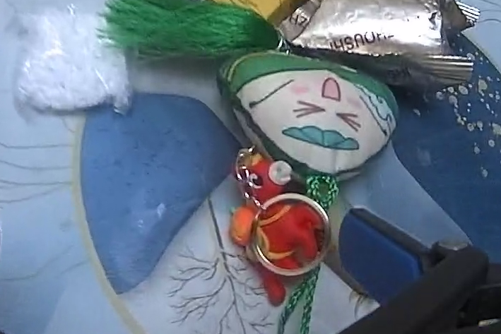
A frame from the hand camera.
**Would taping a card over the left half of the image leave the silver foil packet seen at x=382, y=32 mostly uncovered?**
yes

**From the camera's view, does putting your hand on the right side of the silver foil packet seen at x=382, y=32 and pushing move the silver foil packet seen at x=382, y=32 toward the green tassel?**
yes

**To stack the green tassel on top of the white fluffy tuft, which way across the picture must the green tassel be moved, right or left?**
left

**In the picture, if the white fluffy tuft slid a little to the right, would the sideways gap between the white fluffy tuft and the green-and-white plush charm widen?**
no

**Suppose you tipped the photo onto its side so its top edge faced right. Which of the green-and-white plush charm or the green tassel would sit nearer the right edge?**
the green tassel

